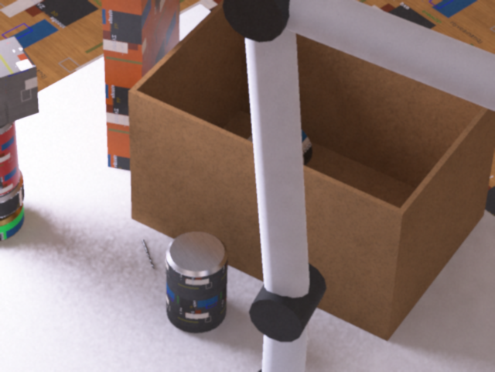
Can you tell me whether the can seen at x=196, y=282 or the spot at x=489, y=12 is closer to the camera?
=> the can seen at x=196, y=282
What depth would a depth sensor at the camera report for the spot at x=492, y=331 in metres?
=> 2.30 m
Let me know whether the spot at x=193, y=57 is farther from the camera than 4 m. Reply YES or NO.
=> NO
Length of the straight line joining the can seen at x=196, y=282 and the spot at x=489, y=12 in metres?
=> 1.92 m
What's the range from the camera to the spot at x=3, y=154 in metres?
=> 2.29 m
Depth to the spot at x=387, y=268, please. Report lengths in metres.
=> 2.20 m
